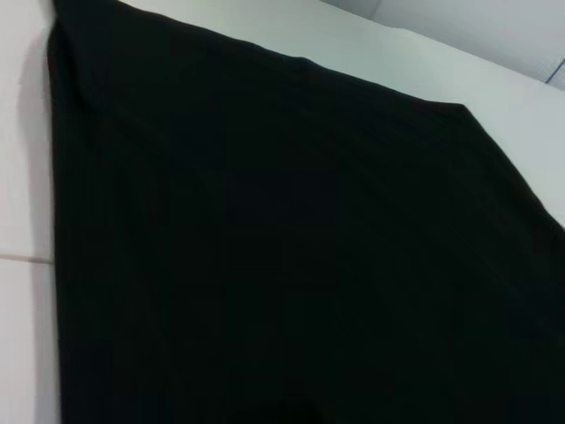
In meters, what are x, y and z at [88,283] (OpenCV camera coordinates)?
(-0.095, 0.035, 0.273)

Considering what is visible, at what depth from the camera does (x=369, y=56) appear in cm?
70.6

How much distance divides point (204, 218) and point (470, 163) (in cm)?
34.8

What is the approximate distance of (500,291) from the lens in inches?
16.66

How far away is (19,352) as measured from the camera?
0.23 m

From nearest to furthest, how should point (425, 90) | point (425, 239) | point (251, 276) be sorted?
point (251, 276) → point (425, 239) → point (425, 90)

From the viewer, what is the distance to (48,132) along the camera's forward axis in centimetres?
34.7

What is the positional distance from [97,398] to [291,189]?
21.6cm

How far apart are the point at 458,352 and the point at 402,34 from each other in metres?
0.61

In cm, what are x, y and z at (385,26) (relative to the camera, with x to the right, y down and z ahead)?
(17.5, -30.5, 87.1)

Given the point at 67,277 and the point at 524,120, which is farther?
the point at 524,120

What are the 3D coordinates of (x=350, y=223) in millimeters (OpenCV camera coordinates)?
(55, 6, 404)

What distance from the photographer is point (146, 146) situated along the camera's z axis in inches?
14.52

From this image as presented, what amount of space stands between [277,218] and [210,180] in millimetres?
53

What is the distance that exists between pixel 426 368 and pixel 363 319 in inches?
1.86

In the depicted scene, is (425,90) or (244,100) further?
(425,90)

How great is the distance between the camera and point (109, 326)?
0.26 meters

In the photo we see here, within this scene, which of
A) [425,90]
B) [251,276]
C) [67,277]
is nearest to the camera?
[67,277]

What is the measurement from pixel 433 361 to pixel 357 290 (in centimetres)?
6.3

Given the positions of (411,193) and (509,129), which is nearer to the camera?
(411,193)

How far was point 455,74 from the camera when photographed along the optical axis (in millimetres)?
804

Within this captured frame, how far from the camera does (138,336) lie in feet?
0.86

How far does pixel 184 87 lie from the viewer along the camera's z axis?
448 mm
